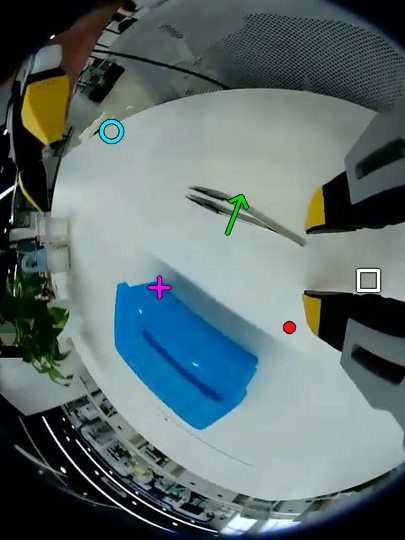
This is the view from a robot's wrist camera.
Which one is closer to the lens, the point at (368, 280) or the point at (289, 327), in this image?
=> The point at (368, 280).
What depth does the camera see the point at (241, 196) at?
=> Approximately 150 millimetres.
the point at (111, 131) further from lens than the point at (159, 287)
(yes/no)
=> Yes.
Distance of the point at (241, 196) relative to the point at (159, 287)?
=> Approximately 138 millimetres.
